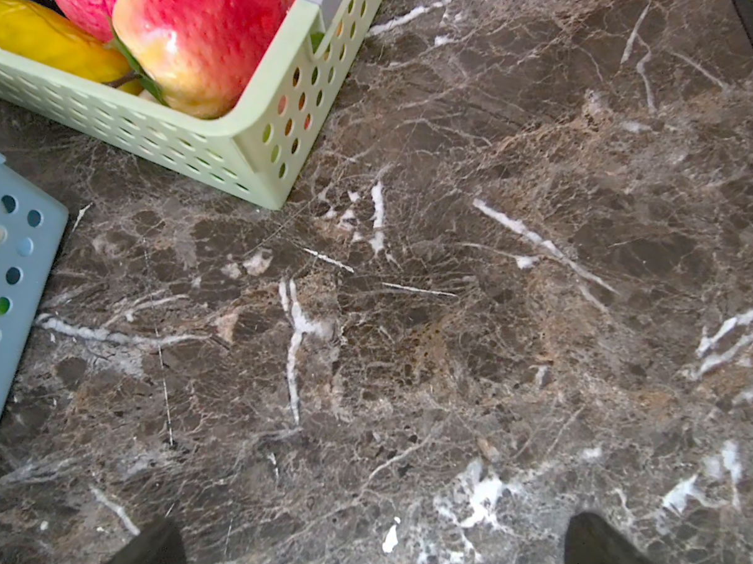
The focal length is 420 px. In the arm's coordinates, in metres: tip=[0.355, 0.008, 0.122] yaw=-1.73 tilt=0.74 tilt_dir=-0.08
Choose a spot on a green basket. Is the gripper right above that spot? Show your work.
Green basket: at (246, 152)
Going straight down, the gripper lands at: (389, 476)
Offset right in the image ≈ -0.054 m
Offset up in the image ≈ 0.125 m
Image right, in the arm's axes = (cos(yaw), sin(yaw)) = (cos(-1.73), sin(-1.73)) = (-0.159, -0.987)
Image up, in the arm's axes = (-sin(yaw), cos(yaw)) = (0.987, -0.159)
Move = offset right × image right + offset up × image up = -0.054 × (-0.159, -0.987) + 0.125 × (0.987, -0.159) = (0.132, 0.033) m
Target = tip + move = (0.355, 0.008) + (0.132, 0.033) = (0.487, 0.041) m
Length of the move = √(0.132² + 0.033²) = 0.136 m
Lined up (within 0.02 m)? 0.136 ≥ 0.02, so no
